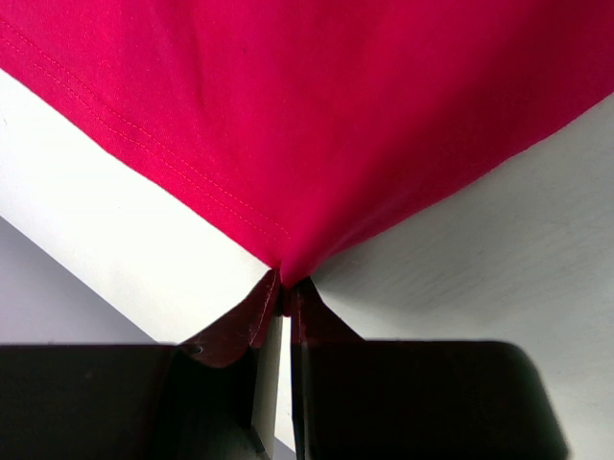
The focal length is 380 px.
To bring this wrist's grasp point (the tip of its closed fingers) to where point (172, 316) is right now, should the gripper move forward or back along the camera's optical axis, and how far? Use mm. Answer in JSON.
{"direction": "forward", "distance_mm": 97}

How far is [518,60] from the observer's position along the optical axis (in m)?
0.07

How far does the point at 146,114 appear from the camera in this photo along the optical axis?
134 millimetres

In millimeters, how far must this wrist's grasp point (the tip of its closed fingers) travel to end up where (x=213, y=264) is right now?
46

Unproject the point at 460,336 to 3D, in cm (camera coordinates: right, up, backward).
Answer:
(5.3, -3.4, -12.5)

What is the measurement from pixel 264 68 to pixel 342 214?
0.148 feet

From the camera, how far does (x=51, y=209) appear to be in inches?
9.21

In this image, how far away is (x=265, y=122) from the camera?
0.11 metres

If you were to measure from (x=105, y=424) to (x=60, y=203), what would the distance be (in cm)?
23.2

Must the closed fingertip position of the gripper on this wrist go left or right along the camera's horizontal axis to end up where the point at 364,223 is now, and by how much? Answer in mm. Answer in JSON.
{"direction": "right", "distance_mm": 23}

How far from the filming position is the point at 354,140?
98 millimetres

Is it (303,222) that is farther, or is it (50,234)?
(50,234)

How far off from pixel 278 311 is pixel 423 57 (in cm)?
7.0

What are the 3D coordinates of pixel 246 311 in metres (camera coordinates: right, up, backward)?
(-0.015, -0.020, -0.100)

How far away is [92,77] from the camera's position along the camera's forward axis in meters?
0.14

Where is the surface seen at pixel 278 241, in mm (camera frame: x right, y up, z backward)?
(-9, -2, -139)

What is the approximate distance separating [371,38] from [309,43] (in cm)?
1.6

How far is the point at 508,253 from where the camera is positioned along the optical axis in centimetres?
9.7

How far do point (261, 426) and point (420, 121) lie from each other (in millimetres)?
72

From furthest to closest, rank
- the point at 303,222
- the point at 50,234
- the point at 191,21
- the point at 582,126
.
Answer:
the point at 50,234
the point at 303,222
the point at 191,21
the point at 582,126

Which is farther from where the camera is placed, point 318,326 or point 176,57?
point 176,57

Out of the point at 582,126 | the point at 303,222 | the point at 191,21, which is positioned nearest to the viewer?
the point at 582,126

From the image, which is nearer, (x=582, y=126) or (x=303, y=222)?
(x=582, y=126)

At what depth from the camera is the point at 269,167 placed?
0.387 ft

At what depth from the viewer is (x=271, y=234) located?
13.9 cm

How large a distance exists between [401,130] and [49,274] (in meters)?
0.33

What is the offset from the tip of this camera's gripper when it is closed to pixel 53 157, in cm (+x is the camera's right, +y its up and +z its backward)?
(-12.3, 5.7, -4.1)
